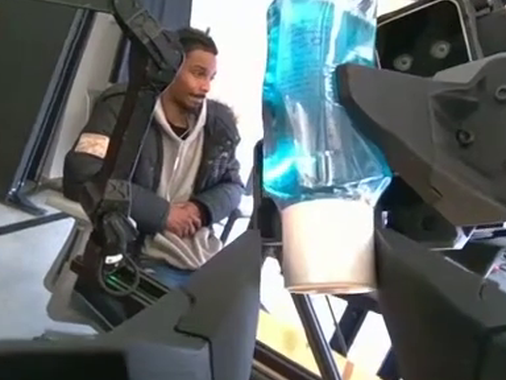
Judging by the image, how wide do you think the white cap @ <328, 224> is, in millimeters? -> 20 mm
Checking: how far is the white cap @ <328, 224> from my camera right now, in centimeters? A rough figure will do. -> 10 cm
